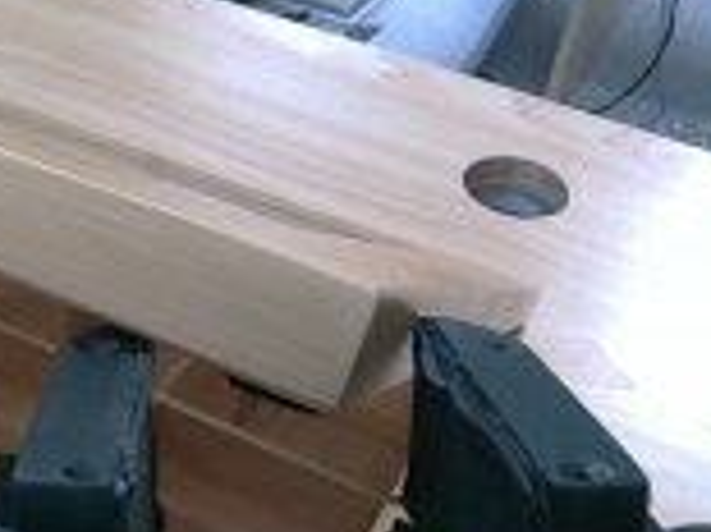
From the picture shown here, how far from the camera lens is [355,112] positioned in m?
0.527

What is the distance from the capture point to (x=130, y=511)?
0.225ft

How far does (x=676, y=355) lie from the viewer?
41.7cm

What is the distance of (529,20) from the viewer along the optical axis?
6.589 ft

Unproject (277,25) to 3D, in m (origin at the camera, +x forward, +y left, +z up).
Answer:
(0.590, 0.048, 0.139)

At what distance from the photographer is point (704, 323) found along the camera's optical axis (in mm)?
433

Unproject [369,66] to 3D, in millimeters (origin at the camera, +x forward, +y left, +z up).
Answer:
(564, -5, 109)

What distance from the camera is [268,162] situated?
1.588 feet

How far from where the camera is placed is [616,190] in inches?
19.72

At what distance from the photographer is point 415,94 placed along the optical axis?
549 millimetres

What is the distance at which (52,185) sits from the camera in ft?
0.293

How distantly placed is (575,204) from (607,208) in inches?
0.58

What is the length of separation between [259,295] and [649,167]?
0.462 meters

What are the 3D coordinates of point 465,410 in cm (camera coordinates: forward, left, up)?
(8.3, -0.9, -1.2)

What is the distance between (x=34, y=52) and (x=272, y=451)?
36.1 centimetres
